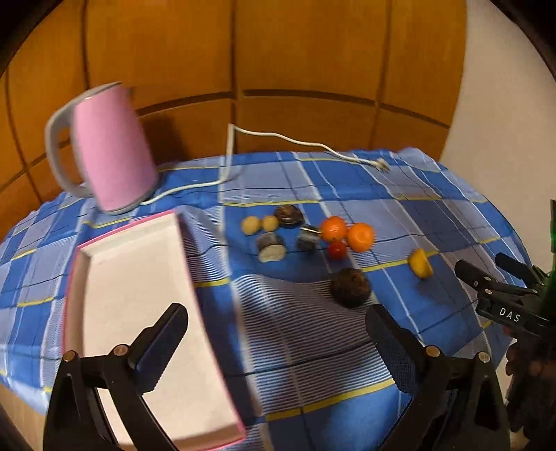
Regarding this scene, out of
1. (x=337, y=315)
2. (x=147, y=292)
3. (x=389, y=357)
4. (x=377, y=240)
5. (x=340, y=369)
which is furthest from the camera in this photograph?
(x=377, y=240)

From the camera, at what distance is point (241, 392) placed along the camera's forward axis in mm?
158

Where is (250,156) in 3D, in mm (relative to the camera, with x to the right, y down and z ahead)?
(-63, -204, 483)

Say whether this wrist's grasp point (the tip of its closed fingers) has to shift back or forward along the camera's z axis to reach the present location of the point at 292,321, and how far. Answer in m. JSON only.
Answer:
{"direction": "forward", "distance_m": 0.061}

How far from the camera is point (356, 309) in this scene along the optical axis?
22.4 centimetres

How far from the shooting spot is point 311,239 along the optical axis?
0.265 meters

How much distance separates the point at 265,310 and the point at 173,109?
19.03 inches

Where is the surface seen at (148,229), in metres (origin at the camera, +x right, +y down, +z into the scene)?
(-0.194, -0.019, 0.284)

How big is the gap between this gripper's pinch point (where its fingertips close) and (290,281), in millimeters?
116

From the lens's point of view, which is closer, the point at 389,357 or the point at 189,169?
the point at 389,357

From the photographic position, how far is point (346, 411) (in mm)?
143

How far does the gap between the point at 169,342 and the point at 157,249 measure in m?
0.229

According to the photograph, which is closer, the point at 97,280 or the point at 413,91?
the point at 97,280

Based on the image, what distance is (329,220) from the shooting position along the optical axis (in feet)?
0.947

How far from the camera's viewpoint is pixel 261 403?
0.495ft

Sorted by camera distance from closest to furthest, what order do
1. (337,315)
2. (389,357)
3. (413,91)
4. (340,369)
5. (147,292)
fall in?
(389,357) → (340,369) → (337,315) → (147,292) → (413,91)

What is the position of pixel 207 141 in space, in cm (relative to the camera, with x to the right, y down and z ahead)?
(-17.1, -25.1, 47.4)

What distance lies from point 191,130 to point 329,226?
16.13 inches

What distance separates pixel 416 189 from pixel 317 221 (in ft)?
1.027

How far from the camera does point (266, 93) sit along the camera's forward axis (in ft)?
1.380

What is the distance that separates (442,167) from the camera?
21.63 inches

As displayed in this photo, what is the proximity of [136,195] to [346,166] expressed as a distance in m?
0.463

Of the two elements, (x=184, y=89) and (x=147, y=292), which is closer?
(x=147, y=292)

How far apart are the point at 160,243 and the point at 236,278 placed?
141mm

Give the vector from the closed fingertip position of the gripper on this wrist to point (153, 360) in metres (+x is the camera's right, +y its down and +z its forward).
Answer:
(-0.049, 0.013, -0.065)

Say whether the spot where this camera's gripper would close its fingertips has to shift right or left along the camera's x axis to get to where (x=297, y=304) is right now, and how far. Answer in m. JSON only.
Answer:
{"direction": "right", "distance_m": 0.021}

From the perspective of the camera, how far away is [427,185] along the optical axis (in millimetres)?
463
